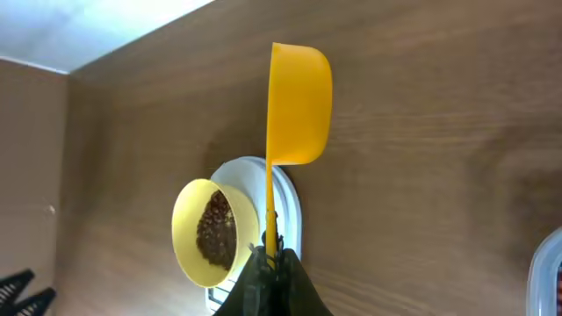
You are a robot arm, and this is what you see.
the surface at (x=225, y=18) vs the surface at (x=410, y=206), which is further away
the surface at (x=225, y=18)

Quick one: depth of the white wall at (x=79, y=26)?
about 58.4 centimeters

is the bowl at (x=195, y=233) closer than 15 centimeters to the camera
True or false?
false

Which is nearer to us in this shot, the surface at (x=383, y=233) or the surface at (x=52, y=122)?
the surface at (x=383, y=233)

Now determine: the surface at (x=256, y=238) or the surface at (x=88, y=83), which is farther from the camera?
the surface at (x=88, y=83)

